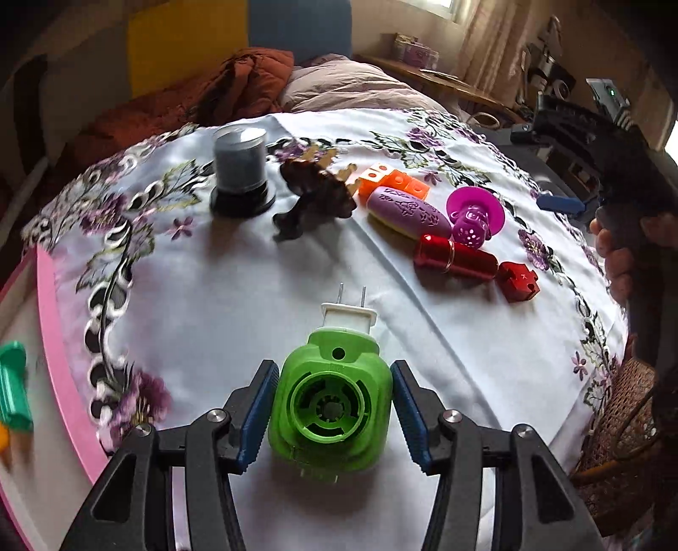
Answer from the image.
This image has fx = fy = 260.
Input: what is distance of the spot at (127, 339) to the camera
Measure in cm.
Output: 13.3 cm, roughly.
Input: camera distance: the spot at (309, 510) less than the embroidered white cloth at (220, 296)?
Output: Yep.
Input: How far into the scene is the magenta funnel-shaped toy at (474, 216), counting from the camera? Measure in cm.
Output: About 17.9 cm from the camera.
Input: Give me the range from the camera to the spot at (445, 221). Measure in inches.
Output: About 7.6 in from the camera.
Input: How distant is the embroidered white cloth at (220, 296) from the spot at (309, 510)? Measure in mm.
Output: They're about 135 mm apart.
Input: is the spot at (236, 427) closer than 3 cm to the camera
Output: Nope.
